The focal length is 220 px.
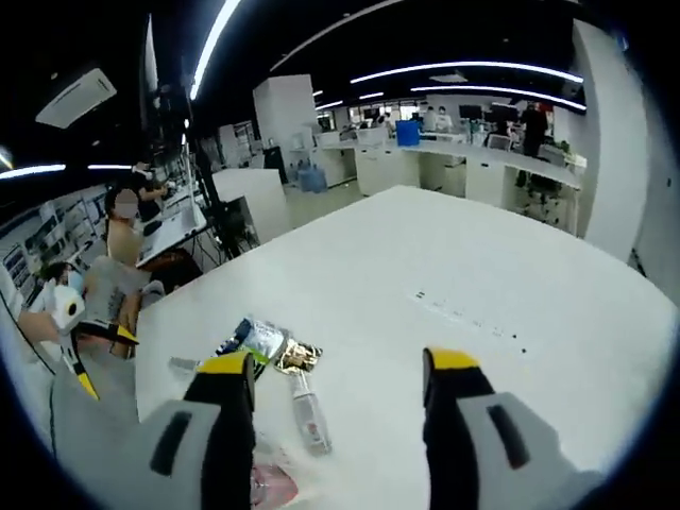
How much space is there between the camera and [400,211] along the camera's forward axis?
2.414 ft

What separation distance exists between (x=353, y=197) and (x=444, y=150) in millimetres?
1486

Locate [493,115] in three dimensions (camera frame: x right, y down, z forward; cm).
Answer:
(309.0, -275.5, 298.0)

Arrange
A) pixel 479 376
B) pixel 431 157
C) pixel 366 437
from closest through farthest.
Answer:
pixel 479 376 < pixel 366 437 < pixel 431 157

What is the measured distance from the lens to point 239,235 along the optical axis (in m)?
2.086

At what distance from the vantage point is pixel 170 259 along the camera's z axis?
1.149 metres

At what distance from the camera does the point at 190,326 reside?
0.396 m

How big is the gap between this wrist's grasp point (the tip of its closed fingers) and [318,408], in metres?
0.194

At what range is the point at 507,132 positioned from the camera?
285.0cm

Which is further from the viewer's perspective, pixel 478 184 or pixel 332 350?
pixel 478 184

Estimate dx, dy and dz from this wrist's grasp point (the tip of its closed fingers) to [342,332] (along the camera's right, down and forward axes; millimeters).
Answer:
(-4, 75, 228)

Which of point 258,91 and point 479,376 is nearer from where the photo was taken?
point 479,376

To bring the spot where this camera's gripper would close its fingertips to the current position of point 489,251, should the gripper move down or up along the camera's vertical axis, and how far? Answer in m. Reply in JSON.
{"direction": "up", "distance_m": 0.061}

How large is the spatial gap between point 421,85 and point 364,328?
6050 millimetres

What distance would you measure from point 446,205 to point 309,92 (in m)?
4.698

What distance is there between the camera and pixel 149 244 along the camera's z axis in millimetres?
540

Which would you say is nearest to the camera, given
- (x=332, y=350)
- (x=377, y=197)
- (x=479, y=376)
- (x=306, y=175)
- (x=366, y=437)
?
(x=479, y=376)

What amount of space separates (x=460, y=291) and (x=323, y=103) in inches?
246.69

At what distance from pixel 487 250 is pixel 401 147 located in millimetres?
2280

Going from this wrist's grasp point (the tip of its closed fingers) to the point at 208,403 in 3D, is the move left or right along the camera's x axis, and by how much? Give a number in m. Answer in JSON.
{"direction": "left", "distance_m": 0.060}

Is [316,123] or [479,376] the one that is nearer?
[479,376]

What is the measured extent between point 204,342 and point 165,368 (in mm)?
112

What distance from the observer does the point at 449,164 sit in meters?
3.907

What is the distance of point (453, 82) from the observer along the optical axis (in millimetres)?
3689

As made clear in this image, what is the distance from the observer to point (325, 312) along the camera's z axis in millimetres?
398

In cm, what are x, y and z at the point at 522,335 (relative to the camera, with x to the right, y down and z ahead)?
(31.0, 13.8, 26.1)

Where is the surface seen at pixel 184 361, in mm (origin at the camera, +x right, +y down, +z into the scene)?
(-267, 188, 285)
